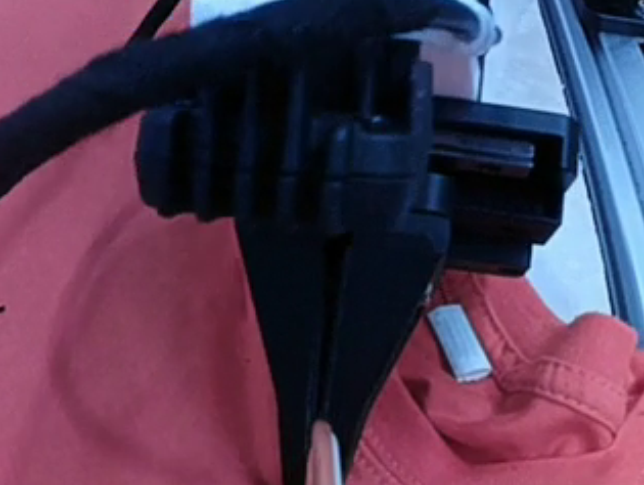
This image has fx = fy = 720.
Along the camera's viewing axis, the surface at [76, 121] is 7 cm out.
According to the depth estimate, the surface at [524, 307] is 22 cm from the camera.
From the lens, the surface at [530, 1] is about 37 cm away.
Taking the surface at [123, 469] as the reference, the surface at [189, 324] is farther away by 3 cm.
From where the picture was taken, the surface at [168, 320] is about 22 cm away.
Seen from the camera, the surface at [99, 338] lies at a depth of 22 cm.
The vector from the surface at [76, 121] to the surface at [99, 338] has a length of 16 cm.
